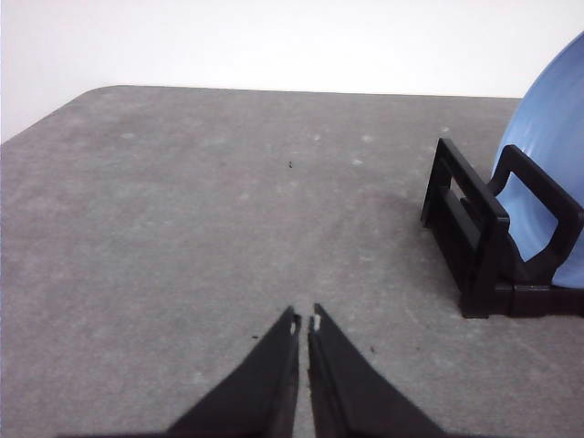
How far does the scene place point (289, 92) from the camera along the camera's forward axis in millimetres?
700

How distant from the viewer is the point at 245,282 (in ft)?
0.994

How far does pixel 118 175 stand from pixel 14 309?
19.4 centimetres

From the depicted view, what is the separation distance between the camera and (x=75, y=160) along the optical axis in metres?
0.467

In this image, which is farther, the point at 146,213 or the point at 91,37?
the point at 91,37

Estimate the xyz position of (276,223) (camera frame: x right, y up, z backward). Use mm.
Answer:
(-24, -4, -369)

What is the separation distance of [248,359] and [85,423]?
0.170 meters

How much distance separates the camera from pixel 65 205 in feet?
1.267

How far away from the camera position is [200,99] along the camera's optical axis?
66.3 centimetres

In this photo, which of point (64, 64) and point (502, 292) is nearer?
point (502, 292)

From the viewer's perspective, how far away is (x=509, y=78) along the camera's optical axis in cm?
68.0

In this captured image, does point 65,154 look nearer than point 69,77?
Yes

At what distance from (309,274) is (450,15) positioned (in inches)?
20.66

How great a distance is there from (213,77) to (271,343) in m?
0.671

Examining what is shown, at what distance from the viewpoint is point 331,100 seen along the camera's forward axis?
26.15 inches

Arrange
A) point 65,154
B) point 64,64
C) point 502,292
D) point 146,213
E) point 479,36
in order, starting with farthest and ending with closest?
point 64,64 > point 479,36 > point 65,154 > point 146,213 > point 502,292

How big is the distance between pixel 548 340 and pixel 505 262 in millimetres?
55

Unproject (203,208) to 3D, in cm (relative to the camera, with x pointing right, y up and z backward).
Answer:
(-9.3, 0.9, -38.6)

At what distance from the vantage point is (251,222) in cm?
37.0

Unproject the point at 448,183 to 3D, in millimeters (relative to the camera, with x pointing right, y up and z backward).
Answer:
(118, 28, -340)

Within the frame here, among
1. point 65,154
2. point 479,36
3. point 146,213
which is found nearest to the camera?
point 146,213

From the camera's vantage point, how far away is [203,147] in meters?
0.504

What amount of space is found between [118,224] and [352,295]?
0.702ft
